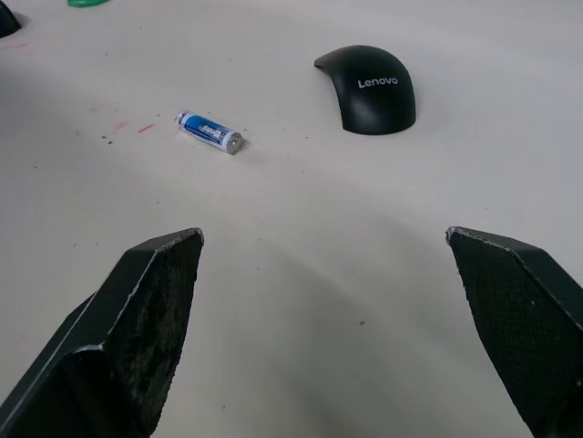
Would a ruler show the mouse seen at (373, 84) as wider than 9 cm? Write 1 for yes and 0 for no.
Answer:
0
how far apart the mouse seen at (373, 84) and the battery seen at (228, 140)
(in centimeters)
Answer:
Straight line: 9.7 cm.
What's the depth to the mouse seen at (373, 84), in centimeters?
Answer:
22.1 cm from the camera.
